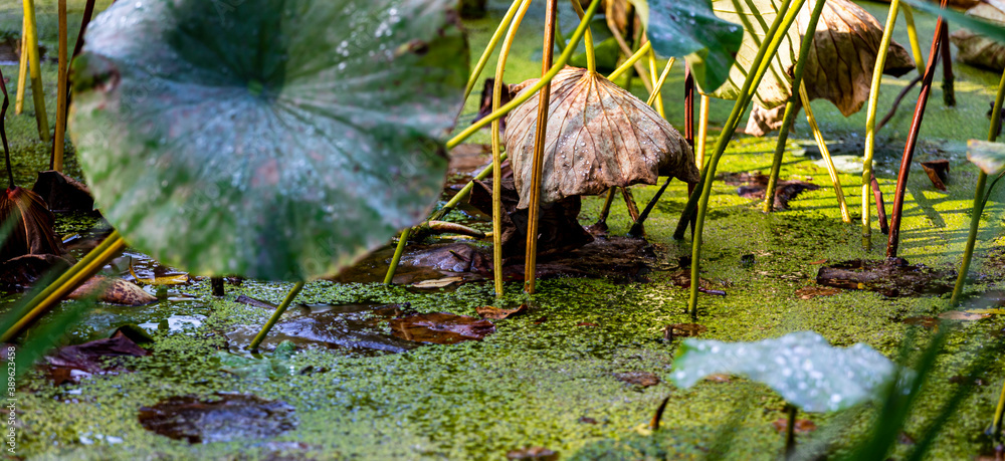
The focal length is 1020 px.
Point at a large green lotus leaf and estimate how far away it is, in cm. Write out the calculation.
Position in the image: (791, 368)
Opposite edges: (676, 358), (891, 378)
Apparent size = √((891 − 676)² + (378 − 358)²) = 216 px
Physical size ≈ 19.0 cm
Distance from the camera = focal length × physical size ÷ apparent size = 1020 × 19.0 ÷ 216 = 89.7 cm
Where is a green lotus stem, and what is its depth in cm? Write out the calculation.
Position in the image: (825, 156)
Opposite edges: (801, 85), (849, 223)
Apparent size = √((849 − 801)² + (223 − 85)²) = 146 px
Physical size ≈ 22.7 cm
Distance from the camera = focal length × physical size ÷ apparent size = 1020 × 22.7 ÷ 146 = 158.6 cm
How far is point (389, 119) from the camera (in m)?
0.971
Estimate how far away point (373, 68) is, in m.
0.985
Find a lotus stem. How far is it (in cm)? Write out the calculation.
Position in the image: (913, 139)
Opposite edges: (886, 255), (945, 0)
Apparent size = √((945 − 886)² + (255 − 0)²) = 262 px
Physical size ≈ 36.3 cm
Distance from the camera = focal length × physical size ÷ apparent size = 1020 × 36.3 ÷ 262 = 141.3 cm
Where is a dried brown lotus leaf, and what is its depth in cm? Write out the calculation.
Position in the image: (594, 141)
Opposite edges: (504, 135), (690, 149)
Apparent size = √((690 − 504)² + (149 − 135)²) = 187 px
Physical size ≈ 24.2 cm
Distance from the camera = focal length × physical size ÷ apparent size = 1020 × 24.2 ÷ 187 = 132.0 cm
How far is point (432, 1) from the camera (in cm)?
98.1
